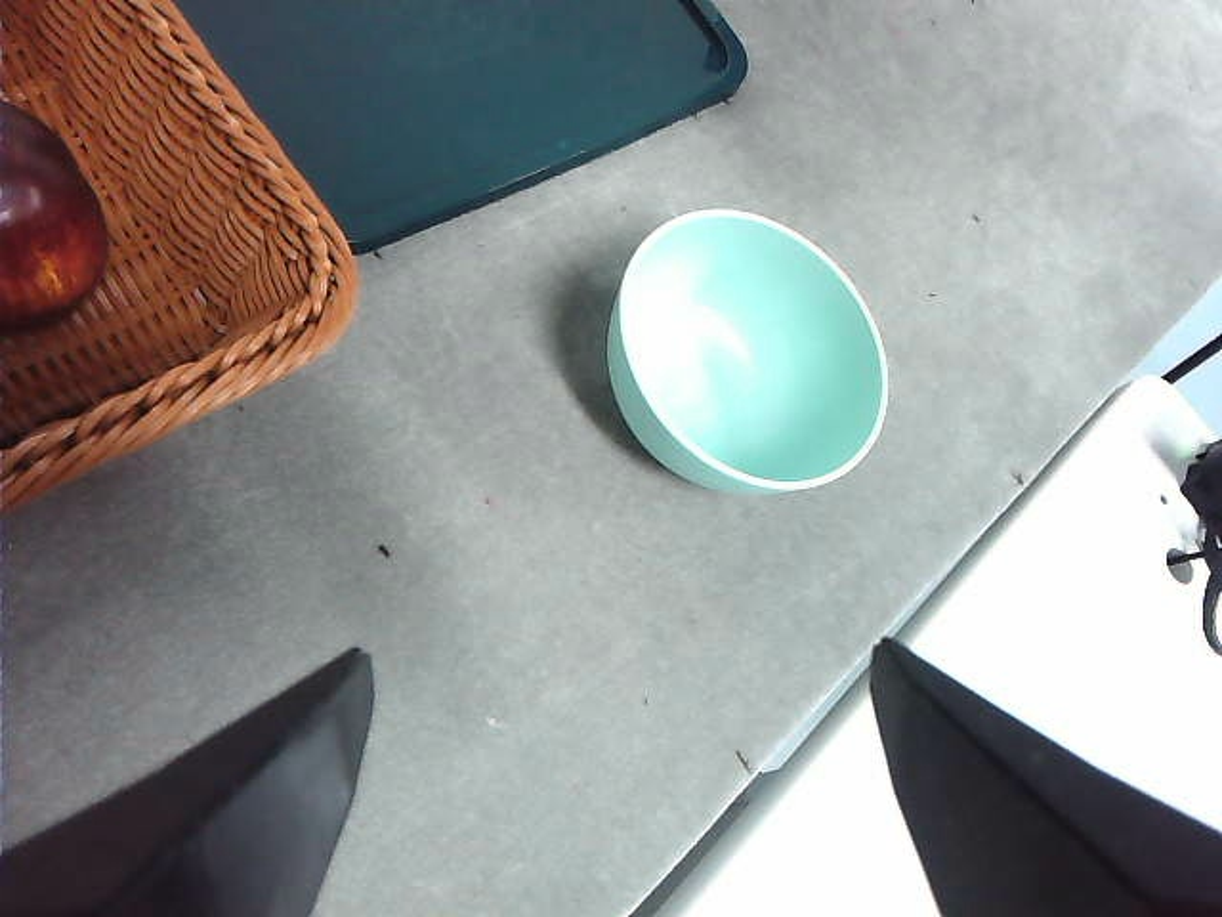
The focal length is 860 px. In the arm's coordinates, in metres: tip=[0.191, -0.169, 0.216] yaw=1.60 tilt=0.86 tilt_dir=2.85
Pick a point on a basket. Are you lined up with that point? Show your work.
Basket: at (226, 287)
Where the gripper would land, going straight down: (431, 789)
Error right in the picture: about -0.088 m
Error up in the picture: about 0.157 m
Picture right, in the arm's axes = (cos(yaw), sin(yaw)) = (cos(1.60), sin(1.60)) = (-0.029, 1.000)
Picture up, in the arm's axes = (-sin(yaw), cos(yaw)) = (-1.000, -0.029)
Move = error right * picture right + error up * picture up = -0.088 * (-0.029, 1.000) + 0.157 * (-1.000, -0.029) = (-0.154, -0.093) m
Target = tip + move = (0.191, -0.169) + (-0.154, -0.093) = (0.037, -0.262) m
Length of the move = sqrt((-0.154)^2 + (-0.093)^2) = 0.180 m
Lined up (within 0.02 m)? 0.180 >= 0.02, so no
